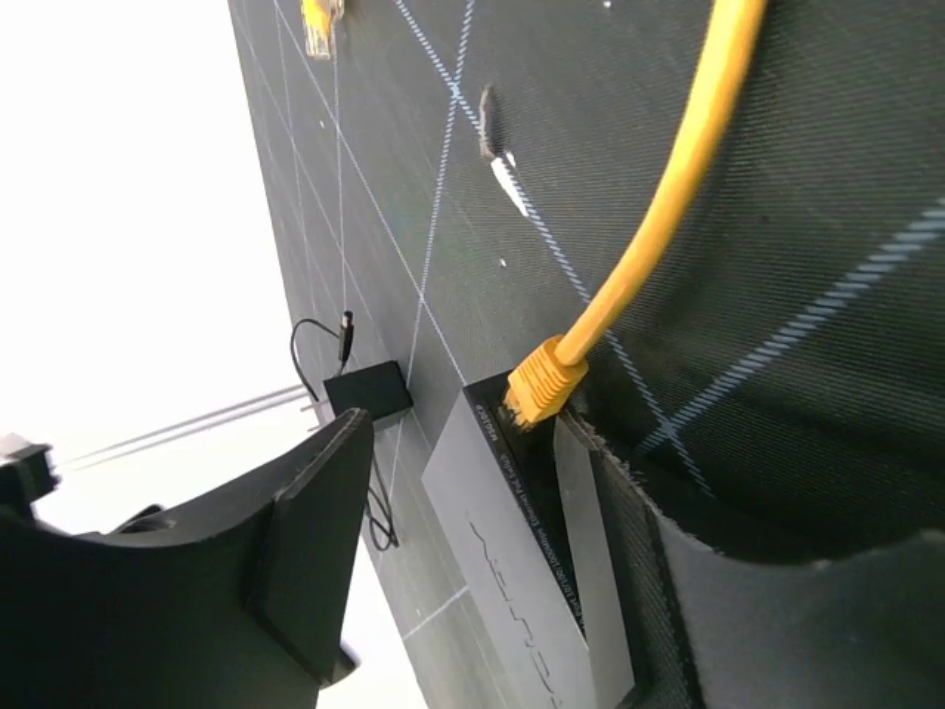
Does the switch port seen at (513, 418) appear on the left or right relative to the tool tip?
right
